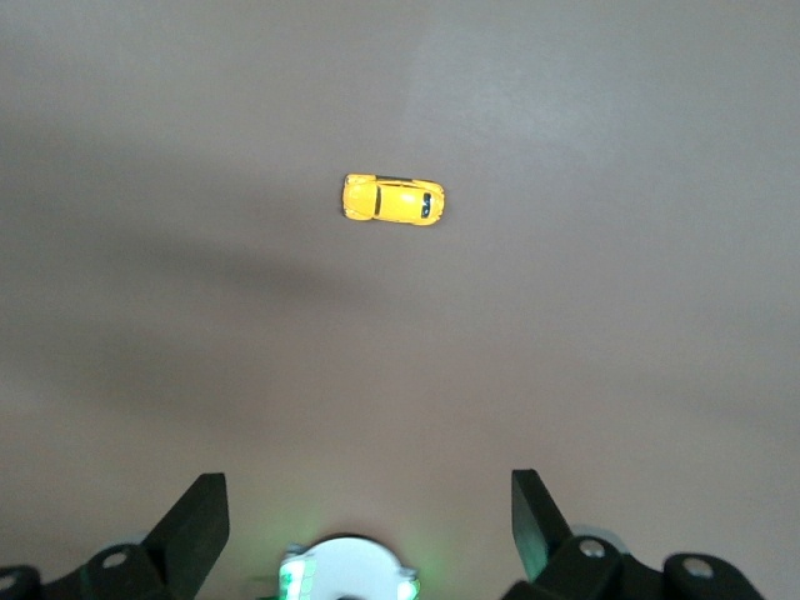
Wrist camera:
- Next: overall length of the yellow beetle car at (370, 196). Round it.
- 11 cm.
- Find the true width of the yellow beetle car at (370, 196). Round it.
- 4 cm.
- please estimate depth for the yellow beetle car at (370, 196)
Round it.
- 49 cm.
